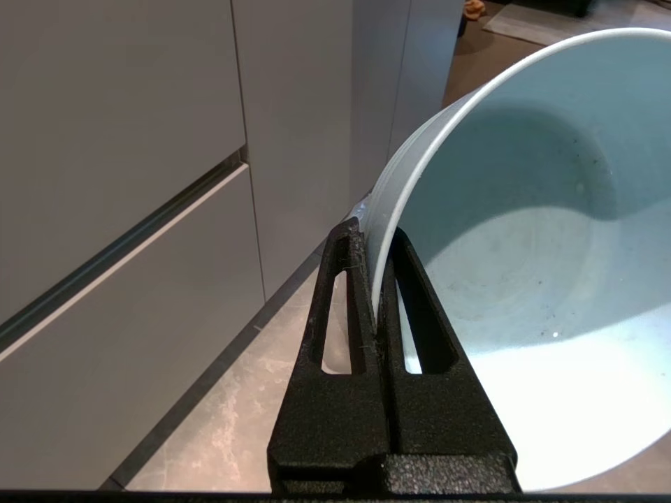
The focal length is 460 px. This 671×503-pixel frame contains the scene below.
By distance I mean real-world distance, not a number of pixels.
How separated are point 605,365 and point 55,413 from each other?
517 mm

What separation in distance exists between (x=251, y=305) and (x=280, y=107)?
34.5cm

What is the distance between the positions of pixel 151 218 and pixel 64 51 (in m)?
0.20

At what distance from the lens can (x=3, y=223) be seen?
0.35 metres

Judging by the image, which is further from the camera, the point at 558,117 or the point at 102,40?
the point at 102,40

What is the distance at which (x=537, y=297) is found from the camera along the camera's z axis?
0.22m

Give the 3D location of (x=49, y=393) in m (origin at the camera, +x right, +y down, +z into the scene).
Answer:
(-0.294, 0.147, 0.457)

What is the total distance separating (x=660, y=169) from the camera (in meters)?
0.18

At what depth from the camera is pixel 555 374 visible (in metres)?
0.20

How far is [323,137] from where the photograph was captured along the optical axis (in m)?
0.77

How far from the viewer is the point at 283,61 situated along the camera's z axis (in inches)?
23.08

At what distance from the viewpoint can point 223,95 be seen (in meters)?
0.51

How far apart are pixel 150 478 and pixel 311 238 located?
0.50m

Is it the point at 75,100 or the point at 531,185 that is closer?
the point at 531,185

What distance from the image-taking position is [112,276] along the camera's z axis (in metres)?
0.47

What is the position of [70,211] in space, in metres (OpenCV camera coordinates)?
(-0.237, -0.036, 0.400)

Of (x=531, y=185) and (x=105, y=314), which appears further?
(x=105, y=314)

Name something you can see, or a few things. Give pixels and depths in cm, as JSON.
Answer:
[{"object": "dish", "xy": [572, 245], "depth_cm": 21.1}]
